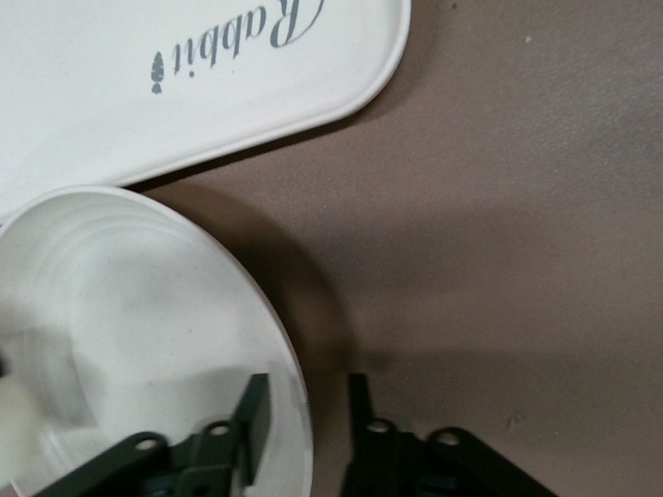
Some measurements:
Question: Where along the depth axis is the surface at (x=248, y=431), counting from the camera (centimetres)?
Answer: 12.7 cm.

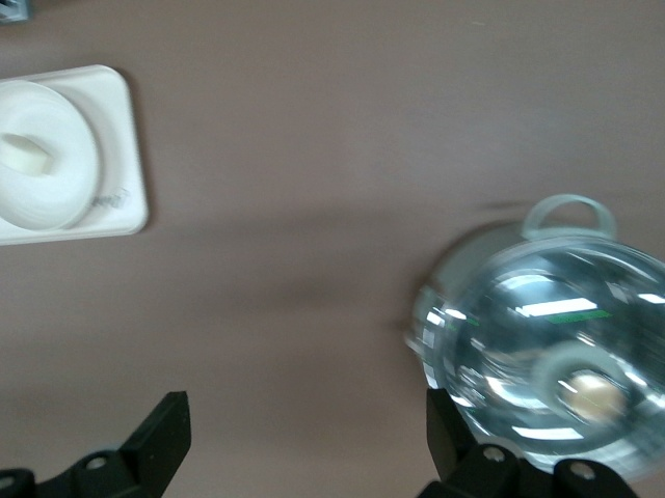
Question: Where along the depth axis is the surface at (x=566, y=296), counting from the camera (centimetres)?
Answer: 44.6 cm.

